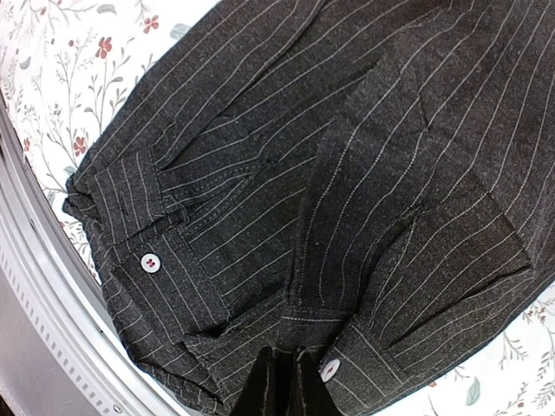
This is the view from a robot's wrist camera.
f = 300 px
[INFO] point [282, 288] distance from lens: 0.146 meters
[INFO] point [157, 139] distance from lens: 0.155 meters
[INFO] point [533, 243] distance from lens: 0.113 meters
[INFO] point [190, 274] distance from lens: 0.155 meters
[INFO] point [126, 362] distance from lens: 0.198 meters
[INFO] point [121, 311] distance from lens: 0.172 meters
